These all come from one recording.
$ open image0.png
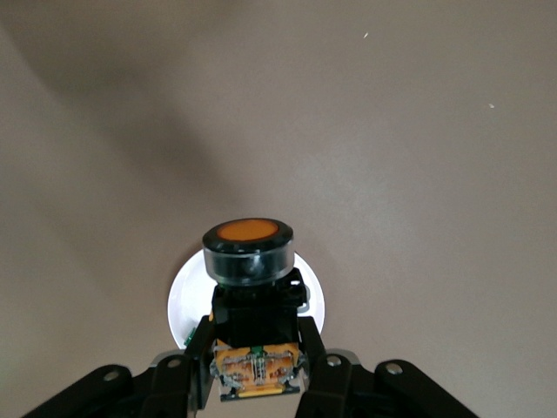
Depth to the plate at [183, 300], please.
About 401 mm
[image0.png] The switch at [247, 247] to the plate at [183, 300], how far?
About 311 mm
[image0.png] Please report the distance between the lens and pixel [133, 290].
About 401 mm
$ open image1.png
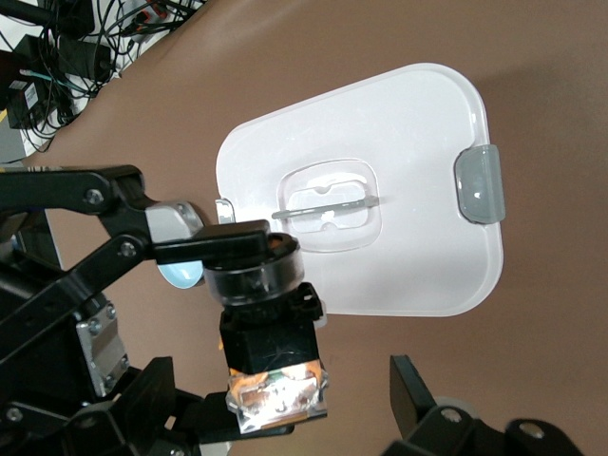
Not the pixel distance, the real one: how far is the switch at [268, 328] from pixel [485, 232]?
About 226 mm
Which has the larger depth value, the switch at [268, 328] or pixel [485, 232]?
Pixel [485, 232]
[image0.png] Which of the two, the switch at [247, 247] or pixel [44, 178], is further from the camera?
Pixel [44, 178]
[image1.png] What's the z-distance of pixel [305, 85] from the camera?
About 568 mm
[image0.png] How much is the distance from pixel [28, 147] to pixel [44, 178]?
About 37 mm
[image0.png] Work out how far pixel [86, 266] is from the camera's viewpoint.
About 394 mm
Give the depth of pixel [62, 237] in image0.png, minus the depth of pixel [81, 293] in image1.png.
208 mm
